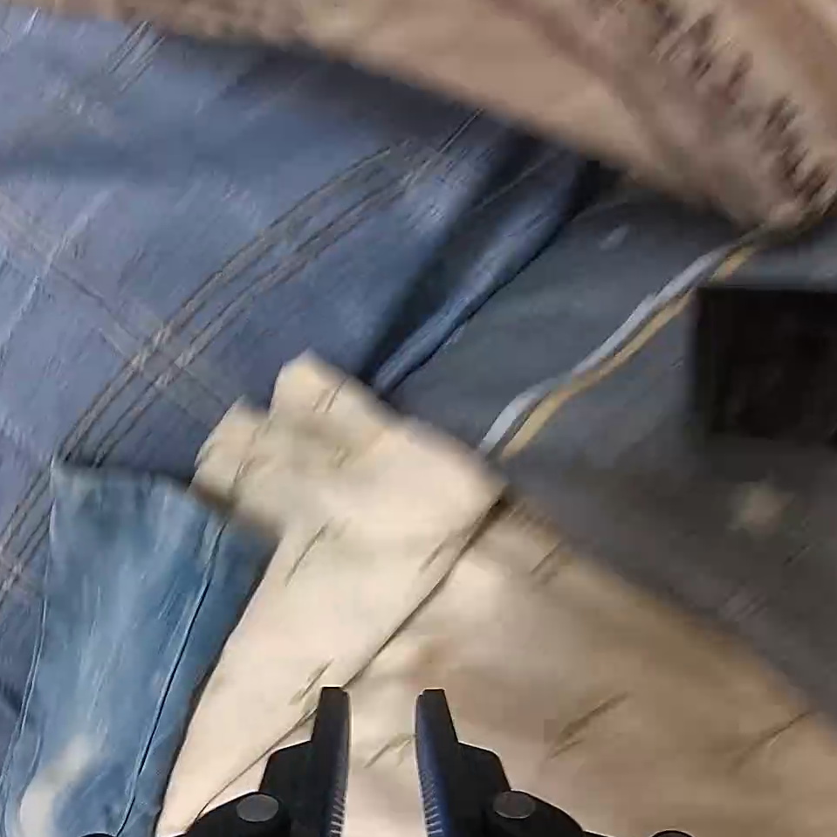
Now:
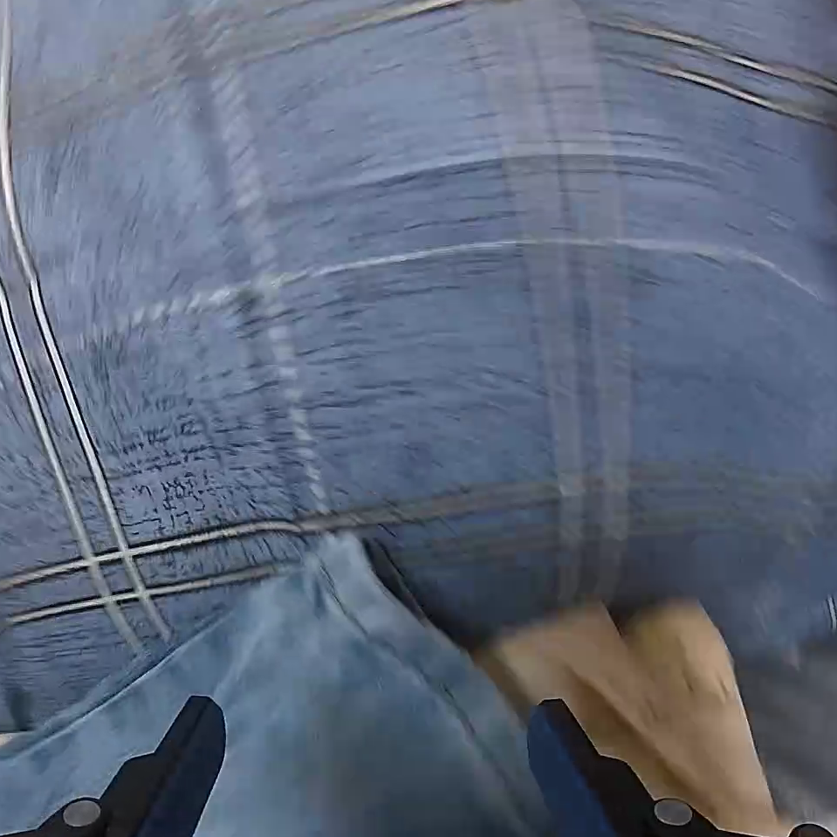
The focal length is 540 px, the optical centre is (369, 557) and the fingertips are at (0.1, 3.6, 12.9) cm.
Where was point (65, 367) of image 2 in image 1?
out of view
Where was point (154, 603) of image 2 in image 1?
[24, 572]
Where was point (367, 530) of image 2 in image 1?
[70, 456]
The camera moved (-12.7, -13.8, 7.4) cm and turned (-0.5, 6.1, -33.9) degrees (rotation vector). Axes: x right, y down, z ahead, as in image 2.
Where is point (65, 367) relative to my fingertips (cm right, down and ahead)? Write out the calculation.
Same point in image 1: out of view, so can't triangulate
Estimated depth ≈ 13.4 cm
Right of the camera ≈ -9.0 cm
Down from the camera ≈ -5.6 cm
From the fingertips = (right, down, depth) - fingertips = (-9.0, -5.6, 13.4) - (0.1, 3.6, 12.9) = (-9.1, -9.2, 0.5) cm
Would closing now pinch that exact spot? no
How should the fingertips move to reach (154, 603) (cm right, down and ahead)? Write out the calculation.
Same point in image 1: (24, 572)
Lens distortion: too large to triangulate
Estimated depth ≈ 18.2 cm
Right of the camera ≈ -7.7 cm
Down from the camera ≈ 1.6 cm
From the fingertips = (right, down, depth) - fingertips = (-7.7, 1.6, 18.2) - (0.1, 3.6, 12.9) = (-7.8, -2.0, 5.3) cm
Would closing now pinch that exact spot? no
